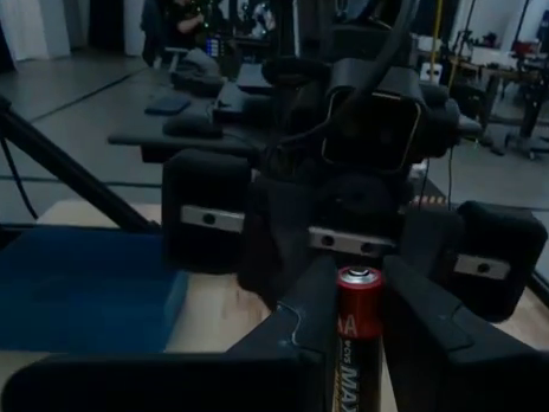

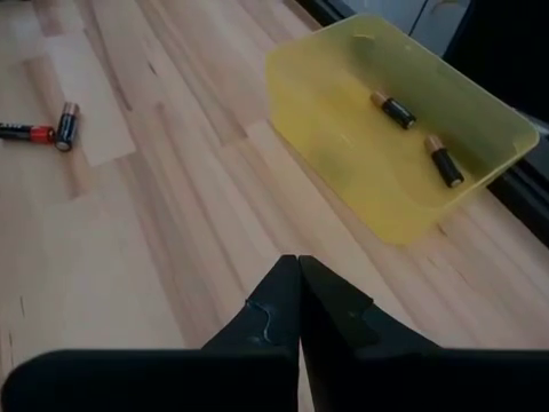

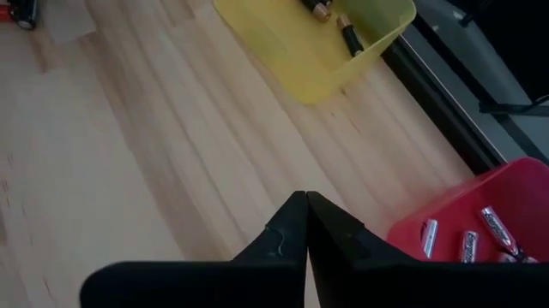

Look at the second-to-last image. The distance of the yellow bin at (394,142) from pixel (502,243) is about 12 cm.
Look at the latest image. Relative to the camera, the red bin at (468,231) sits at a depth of 25 cm.
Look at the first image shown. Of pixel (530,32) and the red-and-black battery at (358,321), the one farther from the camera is pixel (530,32).
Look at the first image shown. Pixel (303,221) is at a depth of 17 cm.
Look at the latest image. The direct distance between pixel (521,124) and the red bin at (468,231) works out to 145 cm.
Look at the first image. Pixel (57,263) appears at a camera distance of 44 cm.
